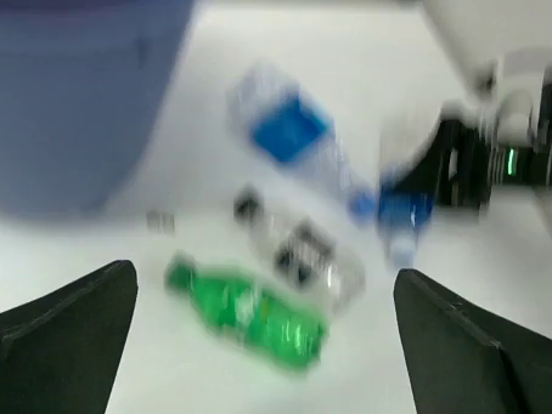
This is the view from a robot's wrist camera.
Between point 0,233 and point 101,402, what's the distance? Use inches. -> 13.9
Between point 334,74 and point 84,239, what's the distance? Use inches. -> 15.6
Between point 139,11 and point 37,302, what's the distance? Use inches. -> 7.3
